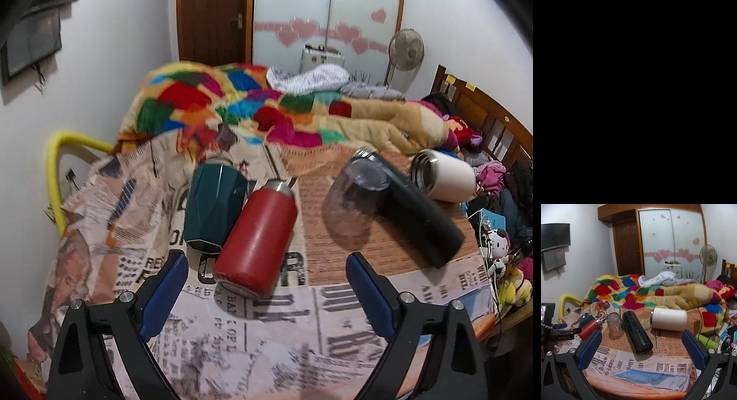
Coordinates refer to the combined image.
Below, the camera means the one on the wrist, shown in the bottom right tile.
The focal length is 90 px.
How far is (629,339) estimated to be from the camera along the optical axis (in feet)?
1.166

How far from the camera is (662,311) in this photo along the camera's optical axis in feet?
1.147

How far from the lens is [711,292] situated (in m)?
0.564

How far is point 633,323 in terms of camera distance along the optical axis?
35.0 cm

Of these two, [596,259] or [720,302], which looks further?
[596,259]

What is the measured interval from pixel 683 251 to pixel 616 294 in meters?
1.794

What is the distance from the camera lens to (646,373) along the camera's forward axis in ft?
0.754

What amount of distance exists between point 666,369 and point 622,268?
2982 millimetres

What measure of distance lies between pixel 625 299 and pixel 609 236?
2.565m

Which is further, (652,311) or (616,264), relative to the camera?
(616,264)

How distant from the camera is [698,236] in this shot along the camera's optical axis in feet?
4.669

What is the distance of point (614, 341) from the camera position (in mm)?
353

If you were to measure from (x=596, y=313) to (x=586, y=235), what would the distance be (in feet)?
6.032

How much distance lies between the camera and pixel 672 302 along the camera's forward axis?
65.2 cm

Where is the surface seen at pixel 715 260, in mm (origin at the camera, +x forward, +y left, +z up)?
(1209, -1423, 783)

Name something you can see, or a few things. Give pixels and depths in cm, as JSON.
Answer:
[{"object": "white flask", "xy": [669, 319], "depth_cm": 32.8}, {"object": "black flask", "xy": [637, 333], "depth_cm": 30.6}, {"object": "colourful quilt", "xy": [643, 293], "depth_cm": 86.1}, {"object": "green roll", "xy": [705, 340], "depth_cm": 39.4}]

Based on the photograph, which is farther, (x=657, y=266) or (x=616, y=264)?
(x=616, y=264)

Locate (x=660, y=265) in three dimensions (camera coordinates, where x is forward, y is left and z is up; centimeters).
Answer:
(201.6, -49.2, 84.9)
